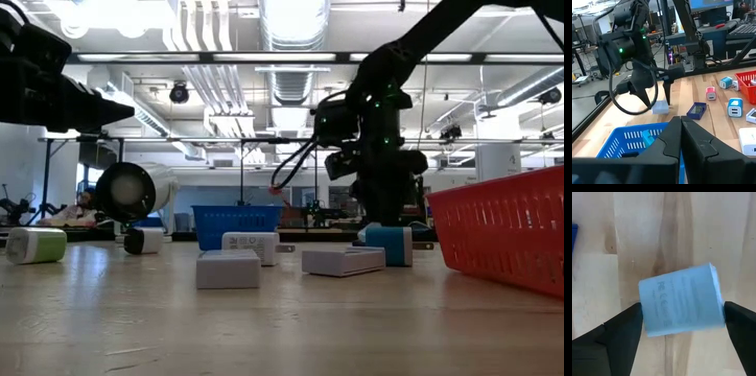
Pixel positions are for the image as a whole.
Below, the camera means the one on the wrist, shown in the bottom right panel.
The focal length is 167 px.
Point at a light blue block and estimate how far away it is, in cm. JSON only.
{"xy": [681, 306], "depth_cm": 9.7}
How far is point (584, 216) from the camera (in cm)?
12.0
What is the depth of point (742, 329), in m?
0.085
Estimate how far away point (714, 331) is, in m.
0.140
